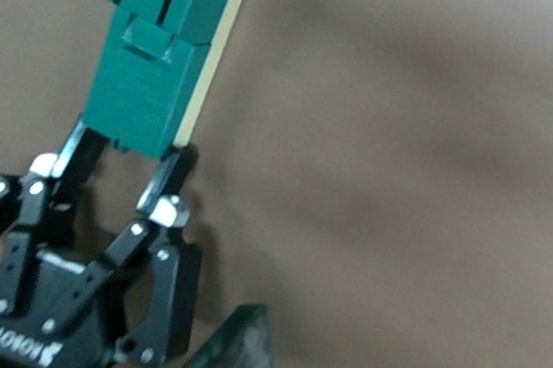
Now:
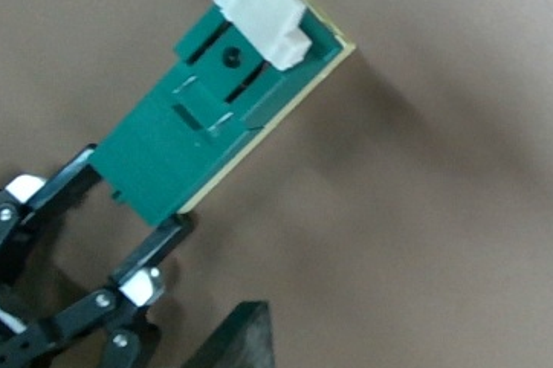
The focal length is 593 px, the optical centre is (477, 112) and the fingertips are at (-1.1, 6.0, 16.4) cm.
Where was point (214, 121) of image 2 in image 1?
[164, 49]
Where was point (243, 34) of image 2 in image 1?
out of view
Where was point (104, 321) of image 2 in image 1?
[145, 245]
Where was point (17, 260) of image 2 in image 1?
[65, 227]
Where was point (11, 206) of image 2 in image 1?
[38, 182]
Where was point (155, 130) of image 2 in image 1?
[123, 76]
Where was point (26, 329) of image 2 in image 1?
[86, 267]
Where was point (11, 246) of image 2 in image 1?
[52, 214]
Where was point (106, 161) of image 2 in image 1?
[98, 118]
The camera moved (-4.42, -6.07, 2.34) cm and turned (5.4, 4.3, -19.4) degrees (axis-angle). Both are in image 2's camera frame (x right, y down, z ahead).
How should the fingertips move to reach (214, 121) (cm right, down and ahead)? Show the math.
Match in image 1: (164, 49)
Lens distortion: small
Corrected for the turn = (164, 49) rotated by (-5.4, -4.3, 19.4) degrees = (141, -8)
Disparity in y = -8 - 121 = -129 px
Pixels from centre = -8 - 112 = -120 px
Depth = (focal length * move down - pixels from centre * move ahead) / disparity = (593 * (-6.07) - (-120) * 2.34) / (-129) = (-3599.51 - (-280.8)) / (-129) = -3318.71 / (-129) = 25.7 cm
Right of the camera = (x - centre x) * depth / focal length = (214 - 477) * 25.7 / 593 = -11.4 cm
Down from the camera = (y - centre y) * depth / focal length = (121 - 112) * 25.7 / 593 = 0.4 cm
Offset = (right, down, depth) - fingertips = (-11.4, 0.4, 25.7) - (-1.1, 6.0, 16.4) = (-10.3, -5.6, 9.3) cm
Between the fingers? no
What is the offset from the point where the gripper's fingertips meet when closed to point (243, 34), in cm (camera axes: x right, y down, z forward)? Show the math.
Match in image 1: out of view, so can't triangulate
Depth by eye ≈ 23.0 cm
Right of the camera = (x - centre x) * depth / focal length = (243 - 477) * 23.0 / 593 = -9.1 cm
Down from the camera = (y - centre y) * depth / focal length = (34 - 112) * 23.0 / 593 = -3.0 cm
Offset = (right, down, depth) - fingertips = (-9.1, -3.0, 23.0) - (-1.1, 6.0, 16.4) = (-8.0, -9.0, 6.6) cm
Between the fingers? no
